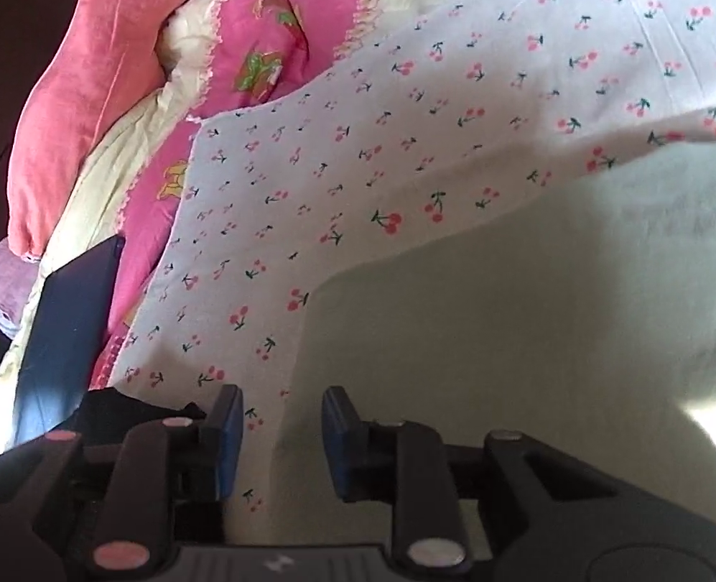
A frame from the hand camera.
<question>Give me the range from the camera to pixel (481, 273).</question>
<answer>23.9 cm from the camera.</answer>
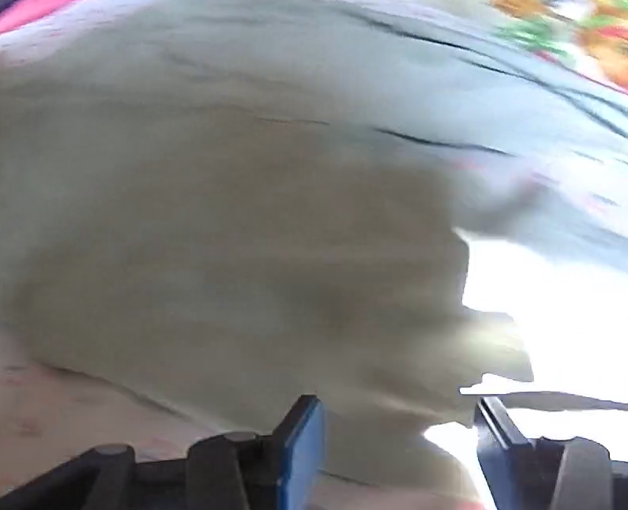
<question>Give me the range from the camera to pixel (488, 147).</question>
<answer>32.1 cm from the camera.</answer>
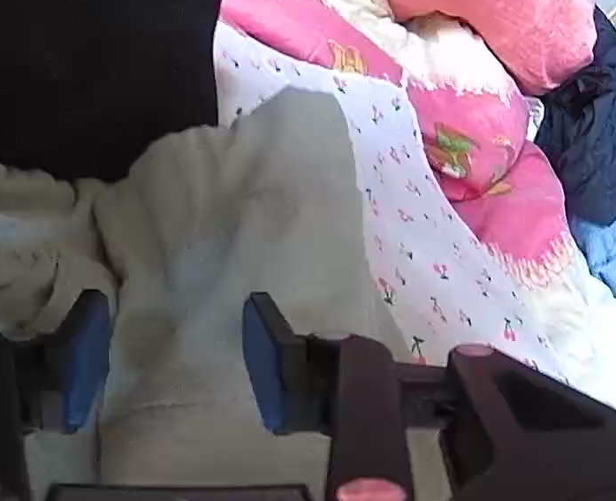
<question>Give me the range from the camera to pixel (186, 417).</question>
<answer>15.7 cm from the camera.</answer>
